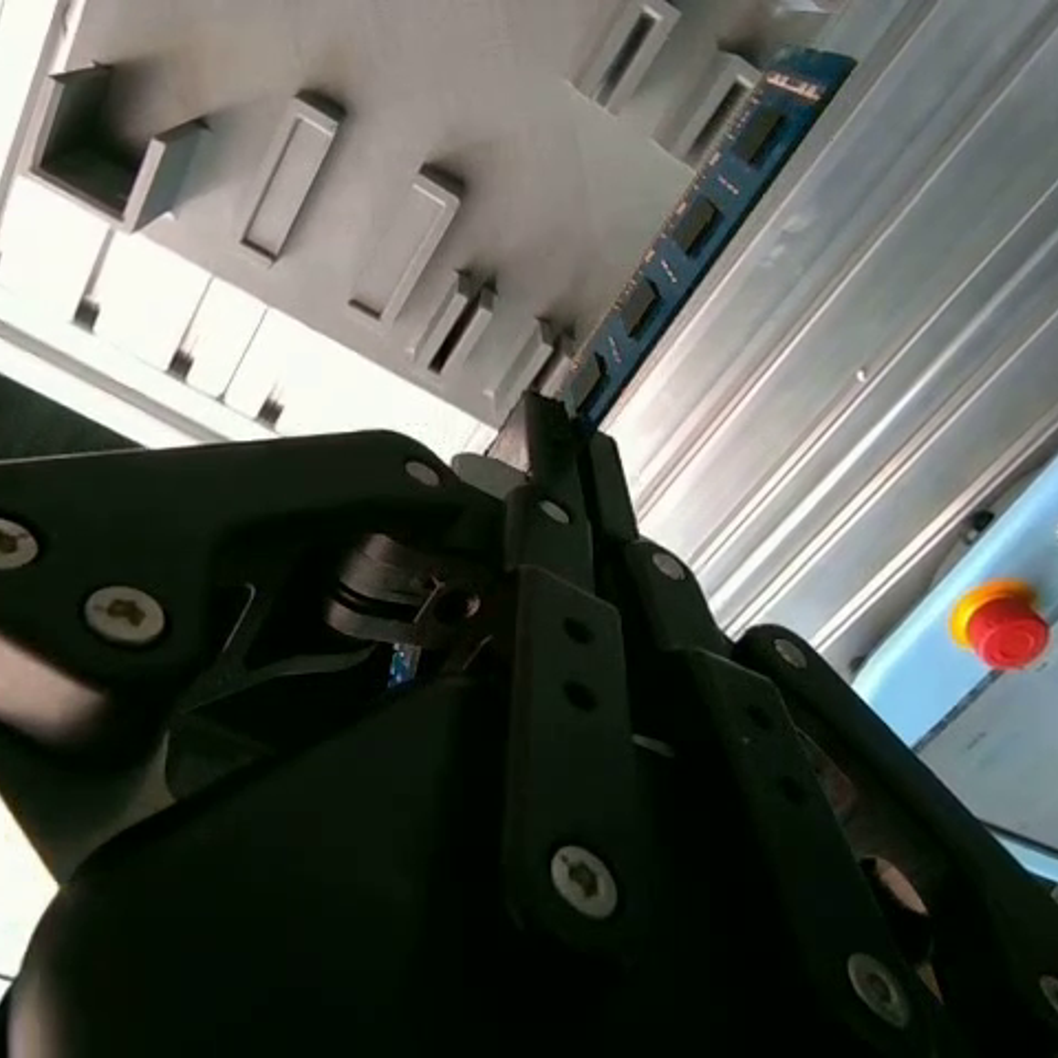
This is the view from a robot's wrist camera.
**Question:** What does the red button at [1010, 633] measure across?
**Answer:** 3.1 centimeters

